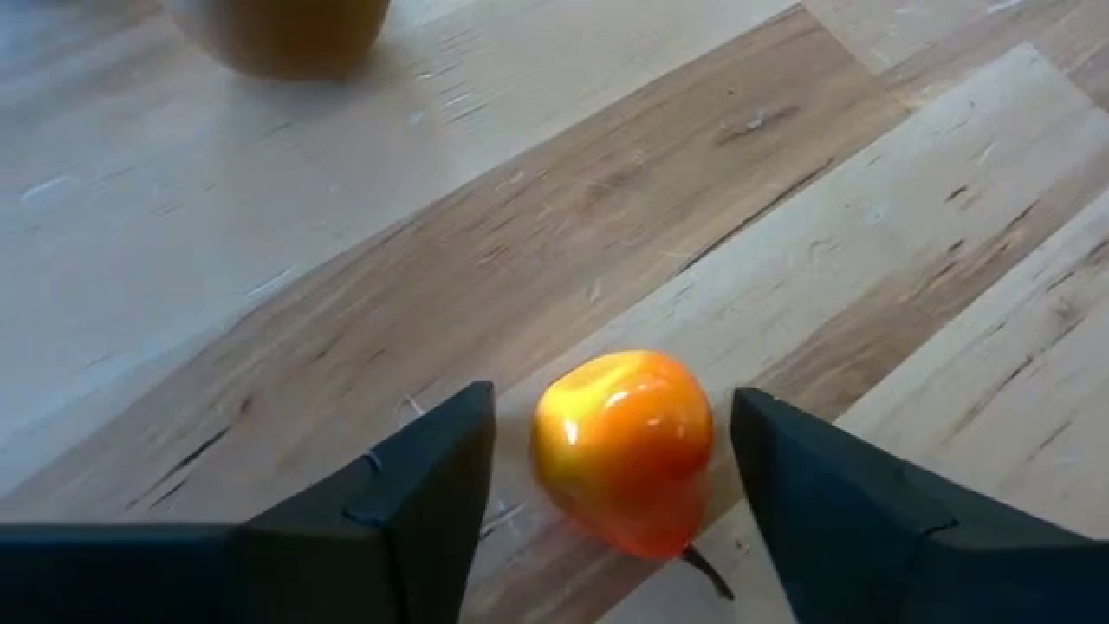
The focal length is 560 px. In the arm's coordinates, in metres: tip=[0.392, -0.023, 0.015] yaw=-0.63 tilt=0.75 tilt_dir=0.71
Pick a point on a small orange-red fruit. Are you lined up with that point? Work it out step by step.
Small orange-red fruit: pixel (626, 446)
Going straight down, the gripper lands at: (609, 414)
Gap right in the picture ≈ -0.004 m
Gap up in the picture ≈ -0.009 m
Picture right, in the arm's axes = (cos(yaw), sin(yaw)) = (cos(-0.63), sin(-0.63)) = (0.808, -0.589)
Picture up, in the arm's axes = (-sin(yaw), cos(yaw)) = (0.589, 0.808)
Move = gap right × picture right + gap up × picture up = -0.004 × (0.808, -0.589) + (-0.009) × (0.589, 0.808) = (-0.009, -0.005) m
Target = tip + move = (0.392, -0.023) + (-0.009, -0.005) = (0.383, -0.028) m
Length of the move = √((-0.009)² + (-0.005)²) = 0.010 m
Lined up (within 0.02 m)? 0.010 < 0.02, so yes
